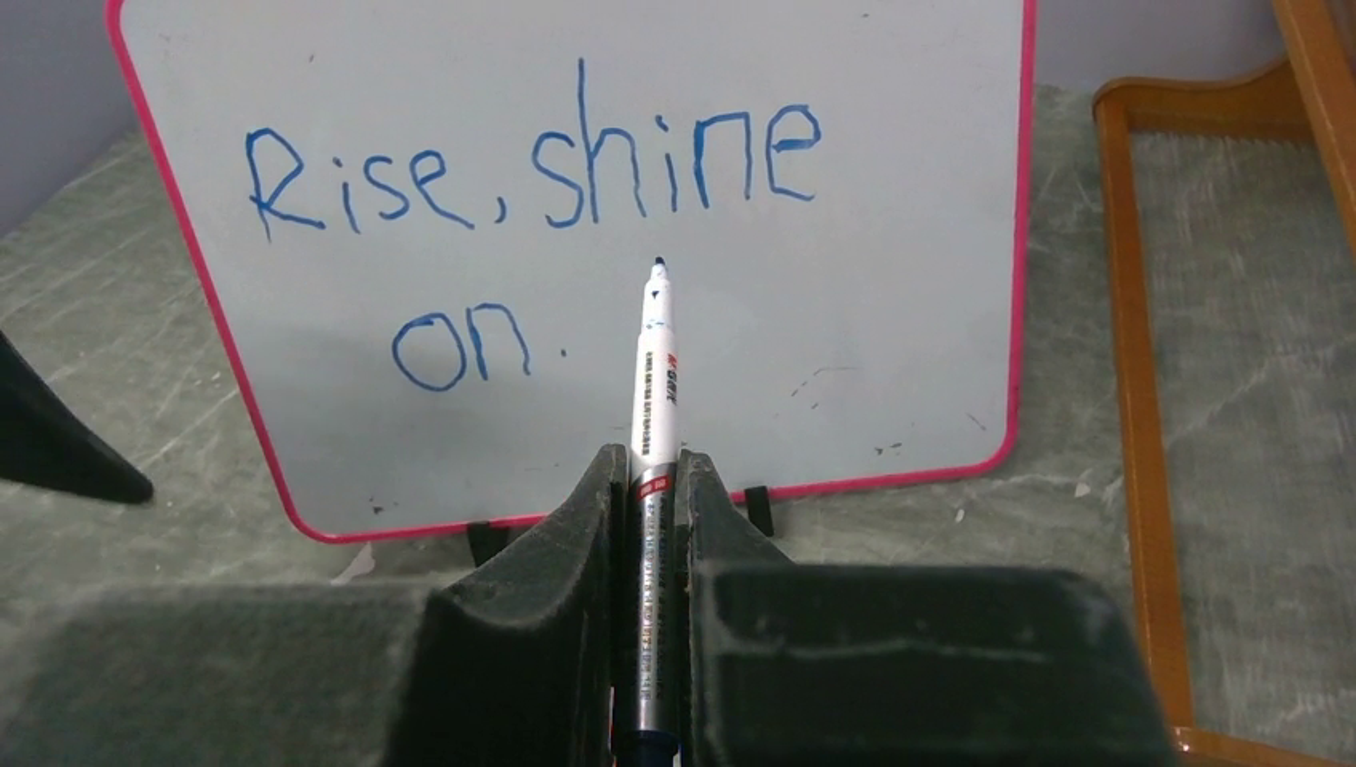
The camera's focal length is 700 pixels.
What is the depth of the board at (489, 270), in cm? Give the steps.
True size: about 41.8 cm
Opposite edges: (199, 270), (1022, 270)
Size in pixels = 1022 - 199 = 823 px
Distance = focal length * true size / size in pixels = 700 * 41.8 / 823 = 35.6 cm
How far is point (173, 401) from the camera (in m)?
0.506
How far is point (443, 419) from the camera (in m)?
0.378
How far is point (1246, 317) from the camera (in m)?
0.460
